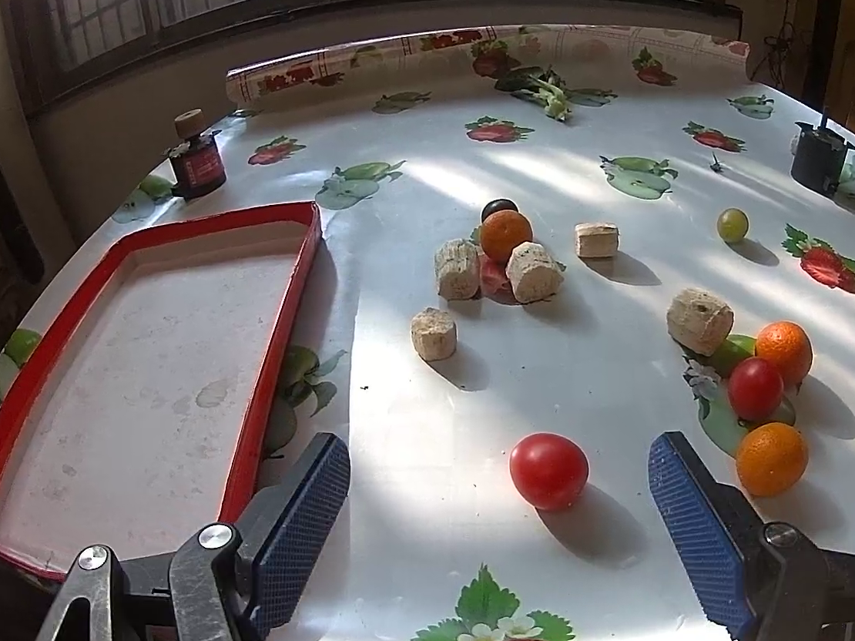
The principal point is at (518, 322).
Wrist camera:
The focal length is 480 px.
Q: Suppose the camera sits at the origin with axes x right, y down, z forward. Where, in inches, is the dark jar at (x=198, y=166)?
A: [-12.7, -6.2, 16.6]
